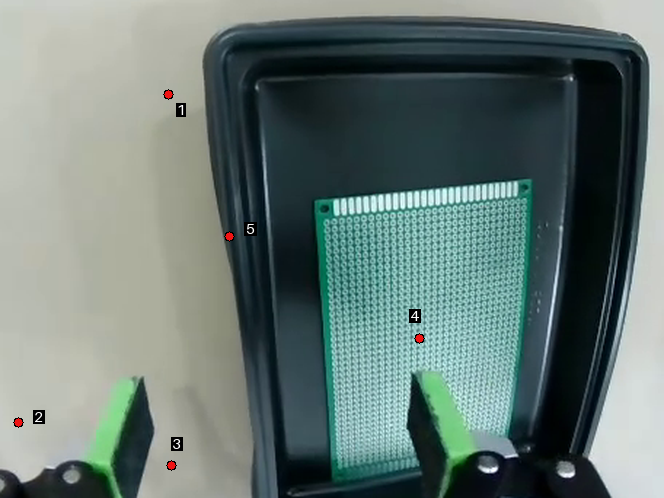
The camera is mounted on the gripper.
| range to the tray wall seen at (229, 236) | 139mm. |
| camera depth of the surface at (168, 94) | 150mm. |
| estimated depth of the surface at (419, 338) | 193mm. |
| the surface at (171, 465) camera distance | 192mm. |
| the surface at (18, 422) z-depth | 174mm. |
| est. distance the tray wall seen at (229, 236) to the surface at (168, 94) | 51mm. |
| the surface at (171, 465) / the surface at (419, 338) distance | 111mm. |
